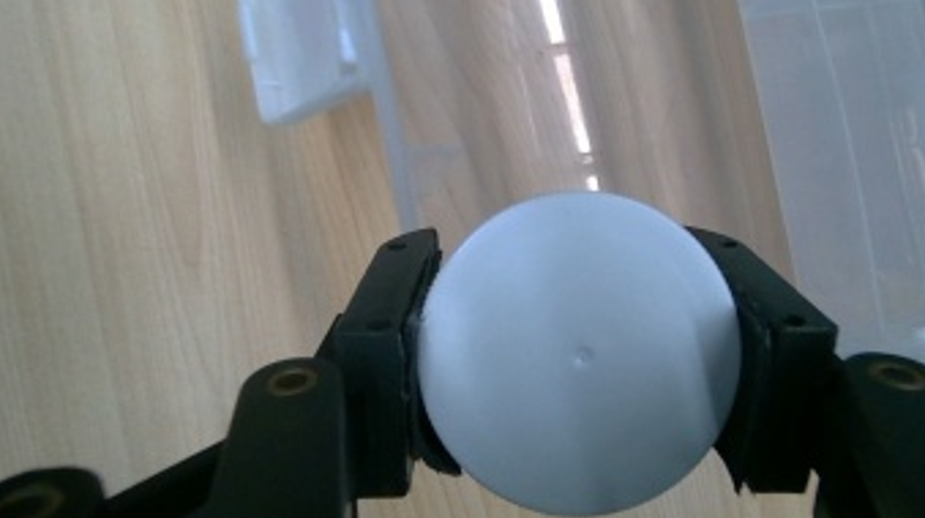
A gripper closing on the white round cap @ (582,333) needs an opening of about 42 millimeters.
